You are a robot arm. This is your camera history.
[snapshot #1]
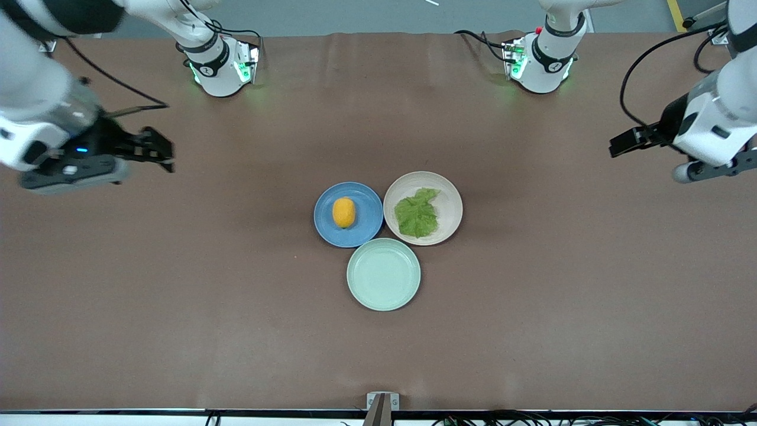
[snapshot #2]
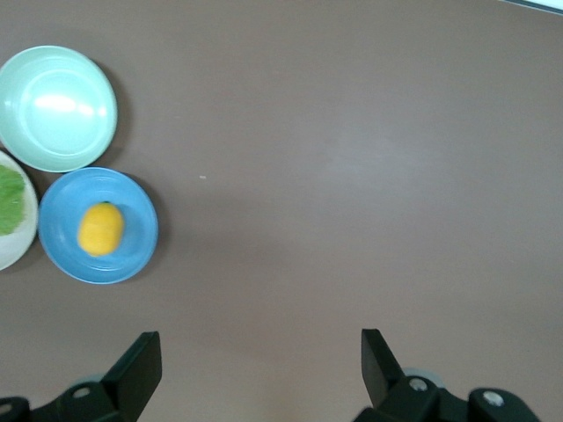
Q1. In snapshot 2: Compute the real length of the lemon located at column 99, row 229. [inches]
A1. ~3.5 inches

